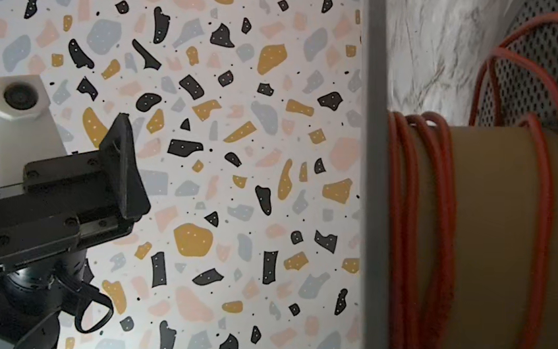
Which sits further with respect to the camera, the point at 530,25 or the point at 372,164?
the point at 530,25

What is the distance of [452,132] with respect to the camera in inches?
4.86

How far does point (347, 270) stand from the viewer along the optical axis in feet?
2.600

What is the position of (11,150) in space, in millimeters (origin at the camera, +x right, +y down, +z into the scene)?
(-197, -21, 388)

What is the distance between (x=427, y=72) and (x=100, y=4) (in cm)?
67.8

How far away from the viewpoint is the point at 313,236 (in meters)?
0.798

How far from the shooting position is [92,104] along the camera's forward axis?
830mm

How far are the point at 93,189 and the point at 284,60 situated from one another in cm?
48.2

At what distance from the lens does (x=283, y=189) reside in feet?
2.633

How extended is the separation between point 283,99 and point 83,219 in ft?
1.555

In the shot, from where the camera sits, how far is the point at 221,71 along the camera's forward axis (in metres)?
0.808

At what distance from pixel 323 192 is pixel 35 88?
0.492 meters

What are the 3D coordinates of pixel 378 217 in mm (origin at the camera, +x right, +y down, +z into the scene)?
(17, 7, 74)

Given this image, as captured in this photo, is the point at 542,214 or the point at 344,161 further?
the point at 344,161

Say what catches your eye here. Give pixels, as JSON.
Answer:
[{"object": "brown core", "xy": [493, 273]}]

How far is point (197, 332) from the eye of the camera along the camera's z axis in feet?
2.696

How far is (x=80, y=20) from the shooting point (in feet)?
2.705

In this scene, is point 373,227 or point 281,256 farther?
point 281,256
